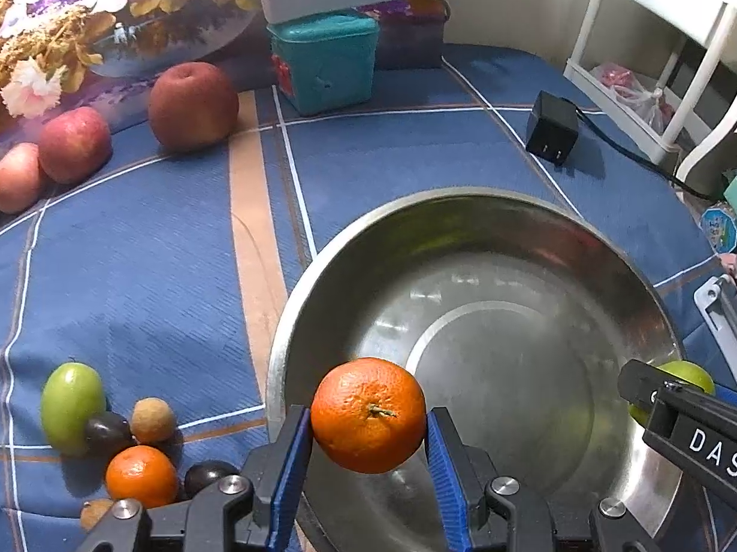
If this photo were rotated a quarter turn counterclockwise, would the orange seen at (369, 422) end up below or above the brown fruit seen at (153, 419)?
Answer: above
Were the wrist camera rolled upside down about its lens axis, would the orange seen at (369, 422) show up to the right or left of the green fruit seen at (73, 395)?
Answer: left
